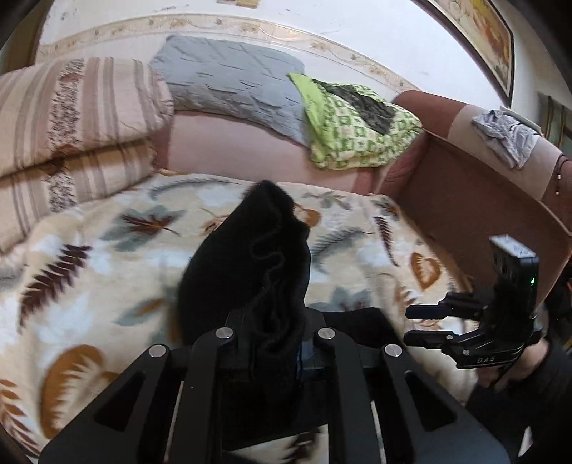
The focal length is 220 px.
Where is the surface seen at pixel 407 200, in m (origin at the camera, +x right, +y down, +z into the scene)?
(0.539, -0.135, 0.774)

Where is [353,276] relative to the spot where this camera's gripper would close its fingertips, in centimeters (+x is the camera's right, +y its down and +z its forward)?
(14.4, 4.3, 24.6)

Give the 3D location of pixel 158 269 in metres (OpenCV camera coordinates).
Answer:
(-0.157, 0.049, 0.264)

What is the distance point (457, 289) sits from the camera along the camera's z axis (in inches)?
15.61

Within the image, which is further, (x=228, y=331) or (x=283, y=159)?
(x=283, y=159)

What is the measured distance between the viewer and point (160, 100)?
1.094 feet

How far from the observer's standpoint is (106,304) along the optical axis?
0.657 ft

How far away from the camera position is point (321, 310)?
29.6cm

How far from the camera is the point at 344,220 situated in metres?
0.53

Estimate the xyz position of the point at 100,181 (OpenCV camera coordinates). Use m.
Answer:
(-0.342, -0.103, 0.325)

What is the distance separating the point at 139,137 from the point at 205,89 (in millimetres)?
282

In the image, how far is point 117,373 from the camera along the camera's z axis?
143 mm

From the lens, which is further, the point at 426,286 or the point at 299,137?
the point at 299,137

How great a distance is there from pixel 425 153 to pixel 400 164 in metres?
0.14

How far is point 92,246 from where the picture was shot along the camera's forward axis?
10.04 inches

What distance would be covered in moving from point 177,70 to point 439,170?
95.0cm

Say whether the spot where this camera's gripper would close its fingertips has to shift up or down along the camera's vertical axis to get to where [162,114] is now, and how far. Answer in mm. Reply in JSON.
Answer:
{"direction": "up", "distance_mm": 266}

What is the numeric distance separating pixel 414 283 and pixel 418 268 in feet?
0.25

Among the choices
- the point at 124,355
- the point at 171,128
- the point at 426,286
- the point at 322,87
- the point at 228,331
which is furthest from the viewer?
the point at 322,87

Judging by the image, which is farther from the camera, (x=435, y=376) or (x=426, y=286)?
(x=426, y=286)

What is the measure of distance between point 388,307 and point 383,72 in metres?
1.05

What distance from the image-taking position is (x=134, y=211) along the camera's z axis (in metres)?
0.35

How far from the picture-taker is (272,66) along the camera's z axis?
0.58 m

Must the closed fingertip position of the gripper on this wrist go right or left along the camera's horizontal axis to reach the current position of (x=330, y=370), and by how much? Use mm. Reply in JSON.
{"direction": "right", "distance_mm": 19}

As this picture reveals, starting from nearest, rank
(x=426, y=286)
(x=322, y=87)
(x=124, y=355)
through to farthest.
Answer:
(x=124, y=355), (x=426, y=286), (x=322, y=87)

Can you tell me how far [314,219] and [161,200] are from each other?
345mm

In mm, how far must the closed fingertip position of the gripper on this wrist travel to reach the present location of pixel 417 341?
164
